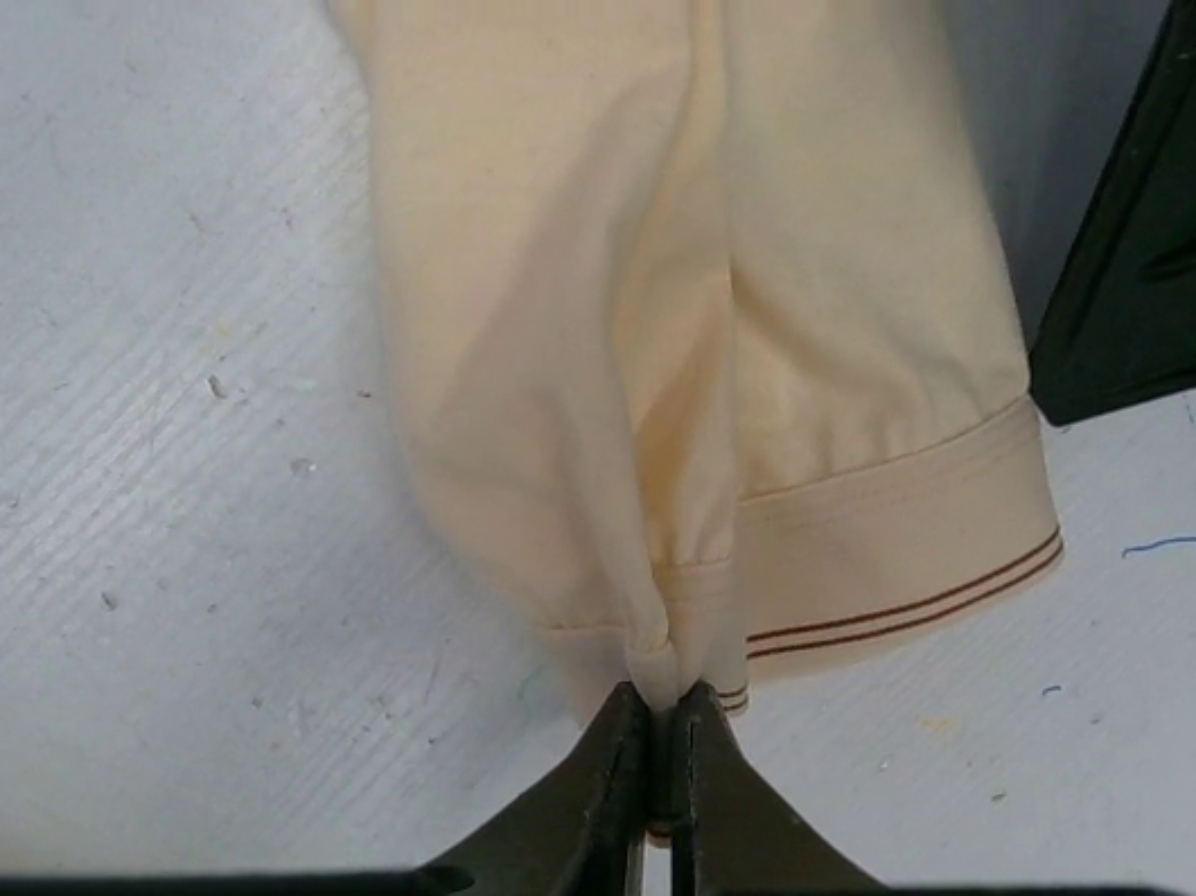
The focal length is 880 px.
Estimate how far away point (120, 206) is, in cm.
13.7
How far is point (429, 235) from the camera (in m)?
0.144
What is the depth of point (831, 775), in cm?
20.9
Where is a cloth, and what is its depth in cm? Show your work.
Pixel: (716, 416)
Endpoints: (398, 377), (1006, 276)
Apparent span = sqrt((1006 - 398)^2 + (377 - 276)^2) = 616 px
Real span: about 11.2 cm
Depth = focal length * real span / apparent span = 880 * 11.2 / 616 = 16.0 cm
